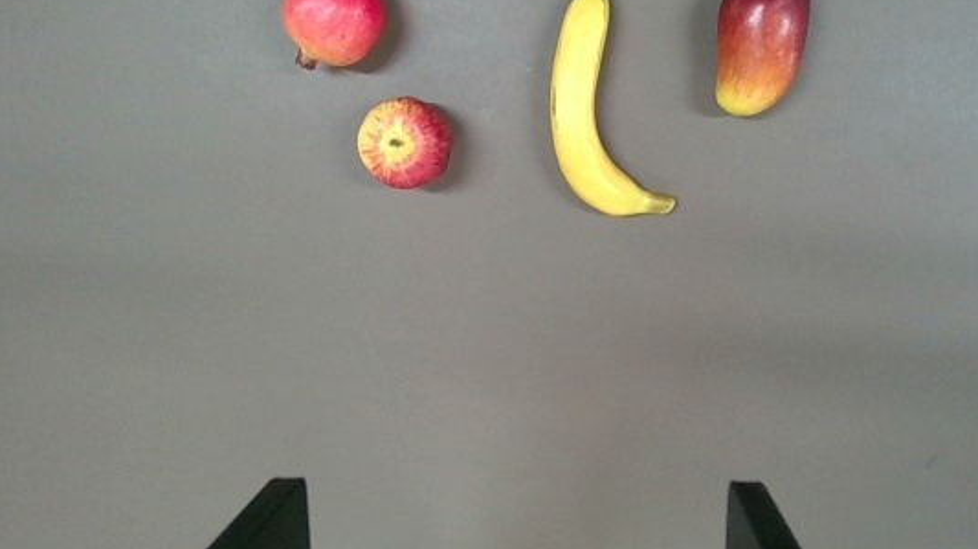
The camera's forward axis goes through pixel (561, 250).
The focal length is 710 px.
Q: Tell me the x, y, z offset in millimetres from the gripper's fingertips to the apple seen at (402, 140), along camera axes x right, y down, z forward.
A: (-112, -147, 384)
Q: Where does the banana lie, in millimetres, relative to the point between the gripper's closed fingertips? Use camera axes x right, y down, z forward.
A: (33, -126, 404)
